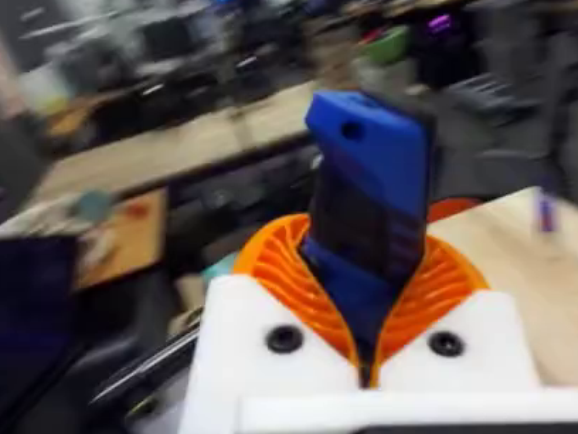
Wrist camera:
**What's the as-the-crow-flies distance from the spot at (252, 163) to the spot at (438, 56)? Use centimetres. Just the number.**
302.6

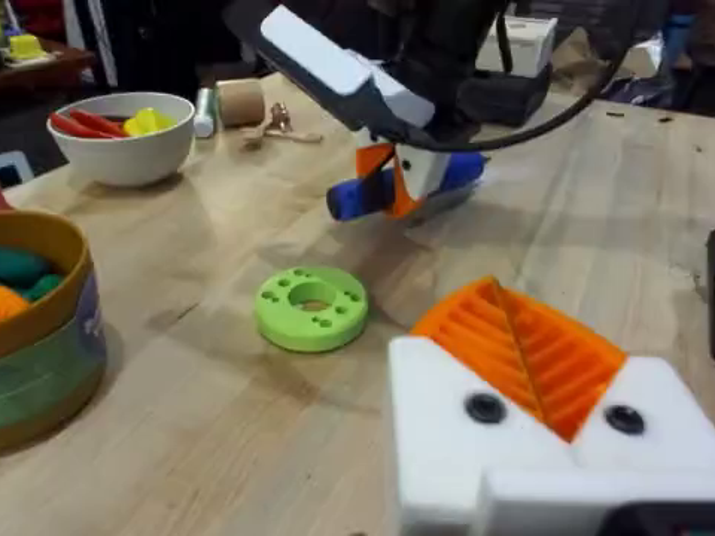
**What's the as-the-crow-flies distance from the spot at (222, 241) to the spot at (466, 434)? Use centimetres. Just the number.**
44.6

